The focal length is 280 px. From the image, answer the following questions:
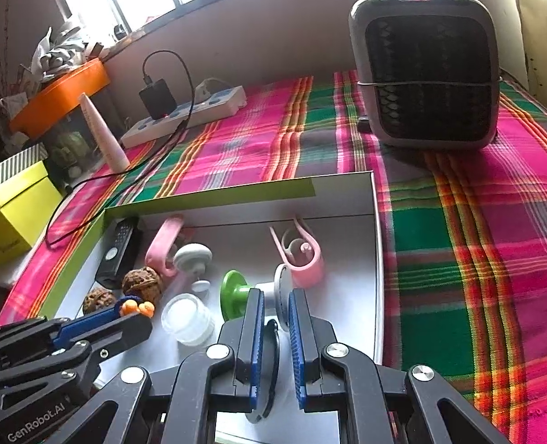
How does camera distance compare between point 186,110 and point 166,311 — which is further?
point 186,110

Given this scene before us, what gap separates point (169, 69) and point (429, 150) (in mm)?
543

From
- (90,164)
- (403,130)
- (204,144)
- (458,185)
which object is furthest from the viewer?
(90,164)

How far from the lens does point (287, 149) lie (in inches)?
10.50

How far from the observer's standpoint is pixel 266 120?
1.115ft

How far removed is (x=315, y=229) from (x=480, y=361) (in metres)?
0.127

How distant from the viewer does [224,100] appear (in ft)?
1.258

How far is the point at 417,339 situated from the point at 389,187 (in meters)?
0.113

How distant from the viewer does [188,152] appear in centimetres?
33.6

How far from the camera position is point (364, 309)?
13.1 centimetres

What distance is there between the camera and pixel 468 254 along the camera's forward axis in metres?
0.131

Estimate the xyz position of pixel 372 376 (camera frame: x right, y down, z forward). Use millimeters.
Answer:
(27, 43, 65)

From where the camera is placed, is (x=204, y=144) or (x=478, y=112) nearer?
(x=478, y=112)

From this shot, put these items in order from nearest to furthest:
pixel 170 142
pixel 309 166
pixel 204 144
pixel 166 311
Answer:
pixel 166 311 → pixel 309 166 → pixel 204 144 → pixel 170 142

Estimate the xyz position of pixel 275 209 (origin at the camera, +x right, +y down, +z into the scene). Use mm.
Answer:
(2, -8, 183)

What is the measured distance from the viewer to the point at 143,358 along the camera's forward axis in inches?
5.78

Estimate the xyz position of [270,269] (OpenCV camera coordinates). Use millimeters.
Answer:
(-2, 29, 168)

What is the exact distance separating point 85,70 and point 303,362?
653 mm

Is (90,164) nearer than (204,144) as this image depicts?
No

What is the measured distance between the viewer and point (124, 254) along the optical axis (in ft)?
0.650

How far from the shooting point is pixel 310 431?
9.6 cm

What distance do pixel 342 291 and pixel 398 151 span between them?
0.138 metres

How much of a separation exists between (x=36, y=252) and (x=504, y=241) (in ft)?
1.822
